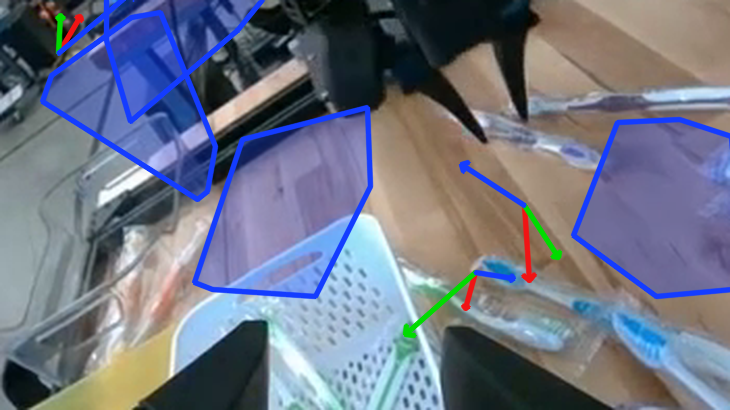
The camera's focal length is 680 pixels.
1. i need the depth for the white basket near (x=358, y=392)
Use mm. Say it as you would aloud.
four hundred five millimetres
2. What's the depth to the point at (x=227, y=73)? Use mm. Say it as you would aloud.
two thousand seven hundred ninety-five millimetres
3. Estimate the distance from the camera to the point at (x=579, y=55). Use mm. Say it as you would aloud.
five hundred fifty-six millimetres
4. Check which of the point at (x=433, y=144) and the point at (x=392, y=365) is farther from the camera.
the point at (x=433, y=144)
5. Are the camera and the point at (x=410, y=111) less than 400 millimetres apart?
no
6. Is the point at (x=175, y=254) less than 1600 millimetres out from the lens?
yes
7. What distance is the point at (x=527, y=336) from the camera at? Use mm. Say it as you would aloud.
three hundred eighty millimetres
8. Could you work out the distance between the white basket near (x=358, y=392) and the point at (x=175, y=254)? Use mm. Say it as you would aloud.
three hundred five millimetres
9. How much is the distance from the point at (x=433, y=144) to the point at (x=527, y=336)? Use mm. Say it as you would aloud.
two hundred thirty-two millimetres
